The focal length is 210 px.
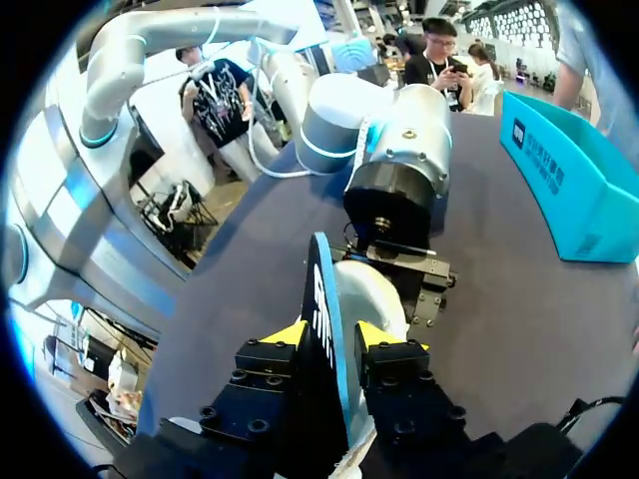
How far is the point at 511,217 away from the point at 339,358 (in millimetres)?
320

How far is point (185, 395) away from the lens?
0.642 feet

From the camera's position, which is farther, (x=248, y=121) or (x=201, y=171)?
(x=201, y=171)

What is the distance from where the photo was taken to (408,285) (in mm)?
173

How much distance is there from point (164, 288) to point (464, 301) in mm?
768

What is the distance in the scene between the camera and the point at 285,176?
1.545 feet

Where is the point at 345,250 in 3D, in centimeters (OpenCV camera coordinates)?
(1.2, 0.5, 20.2)

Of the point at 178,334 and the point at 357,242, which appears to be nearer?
the point at 357,242

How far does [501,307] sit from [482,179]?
0.243 meters

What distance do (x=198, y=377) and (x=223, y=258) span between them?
0.222m

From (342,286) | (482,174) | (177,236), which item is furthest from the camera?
(177,236)

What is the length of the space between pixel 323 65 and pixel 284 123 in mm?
1358

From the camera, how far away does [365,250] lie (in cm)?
19.3

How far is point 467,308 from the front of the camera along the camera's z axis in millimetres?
187

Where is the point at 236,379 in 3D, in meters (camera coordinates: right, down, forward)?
(-0.038, 0.053, 0.064)

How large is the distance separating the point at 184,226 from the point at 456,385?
8.309 ft

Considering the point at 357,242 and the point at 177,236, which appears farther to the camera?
the point at 177,236

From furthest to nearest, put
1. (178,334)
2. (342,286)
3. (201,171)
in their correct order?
(201,171) > (178,334) > (342,286)

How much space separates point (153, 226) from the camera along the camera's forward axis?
5.116 ft

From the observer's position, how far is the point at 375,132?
0.239 m

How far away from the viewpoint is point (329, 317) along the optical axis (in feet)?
0.301

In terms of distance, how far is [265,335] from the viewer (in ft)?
0.781

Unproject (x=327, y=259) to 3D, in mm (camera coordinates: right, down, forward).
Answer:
(-3, 7, 104)
